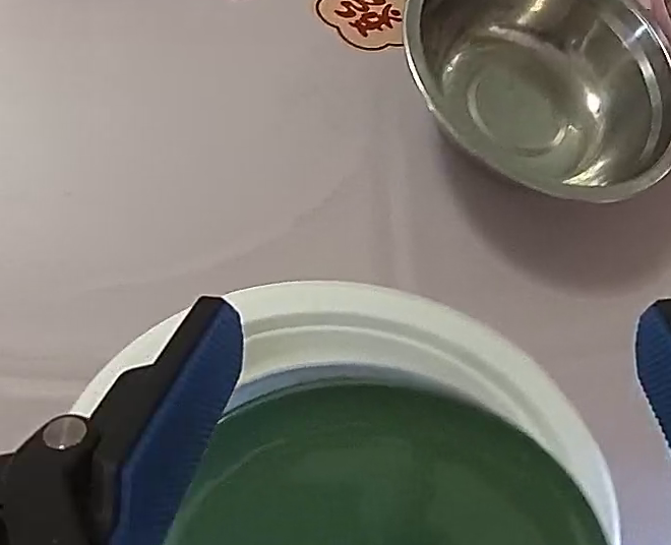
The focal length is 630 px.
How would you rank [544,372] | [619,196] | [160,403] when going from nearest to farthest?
[160,403] → [619,196] → [544,372]

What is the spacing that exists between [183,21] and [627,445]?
30.0 centimetres

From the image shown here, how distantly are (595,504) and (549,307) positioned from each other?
0.095 m

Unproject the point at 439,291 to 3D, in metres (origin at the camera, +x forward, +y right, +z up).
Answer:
(0.274, 0.045, -0.009)

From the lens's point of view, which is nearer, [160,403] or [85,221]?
[160,403]

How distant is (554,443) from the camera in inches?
9.52

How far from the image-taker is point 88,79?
27.8 centimetres

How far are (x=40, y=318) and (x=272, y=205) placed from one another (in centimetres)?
11.4

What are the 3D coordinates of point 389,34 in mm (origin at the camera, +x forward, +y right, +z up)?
(313, 27, 125)

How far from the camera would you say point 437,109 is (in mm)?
247

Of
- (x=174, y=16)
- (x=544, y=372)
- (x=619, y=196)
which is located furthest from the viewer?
(x=174, y=16)

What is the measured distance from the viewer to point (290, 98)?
0.292m

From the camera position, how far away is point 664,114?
0.274m

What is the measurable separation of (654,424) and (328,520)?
164 mm

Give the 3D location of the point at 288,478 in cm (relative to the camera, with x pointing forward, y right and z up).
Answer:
(20.8, -1.8, -7.1)

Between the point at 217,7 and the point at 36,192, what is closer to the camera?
the point at 36,192

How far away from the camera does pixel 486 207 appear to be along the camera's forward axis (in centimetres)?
29.1

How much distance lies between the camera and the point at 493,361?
0.811ft

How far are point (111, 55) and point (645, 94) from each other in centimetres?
27.2

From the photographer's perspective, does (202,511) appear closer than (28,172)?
Yes

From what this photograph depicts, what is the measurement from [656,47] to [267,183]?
0.691ft

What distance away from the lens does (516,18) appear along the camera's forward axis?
0.303 metres

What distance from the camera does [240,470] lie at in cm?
20.5
